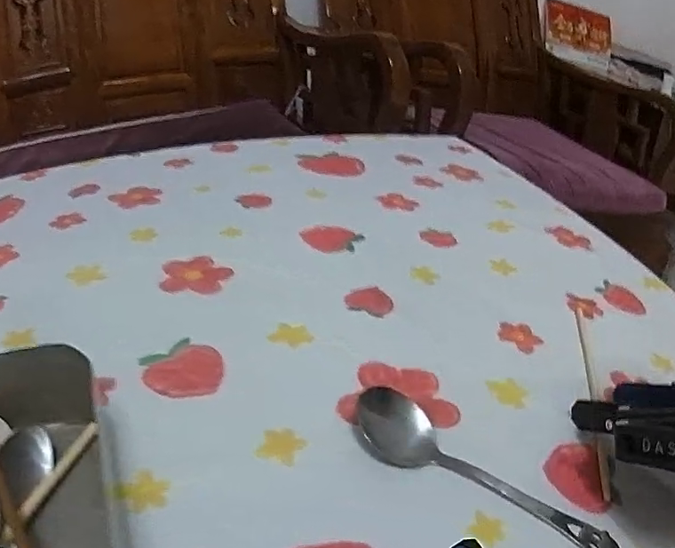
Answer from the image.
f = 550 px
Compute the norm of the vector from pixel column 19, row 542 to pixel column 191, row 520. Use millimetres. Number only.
79

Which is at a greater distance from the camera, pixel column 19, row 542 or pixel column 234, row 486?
pixel column 234, row 486

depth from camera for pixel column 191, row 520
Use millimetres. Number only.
221

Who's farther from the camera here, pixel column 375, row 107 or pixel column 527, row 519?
pixel column 375, row 107

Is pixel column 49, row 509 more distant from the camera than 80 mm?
Yes.

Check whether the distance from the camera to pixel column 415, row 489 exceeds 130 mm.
Yes.

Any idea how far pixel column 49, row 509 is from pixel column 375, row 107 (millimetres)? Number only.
803

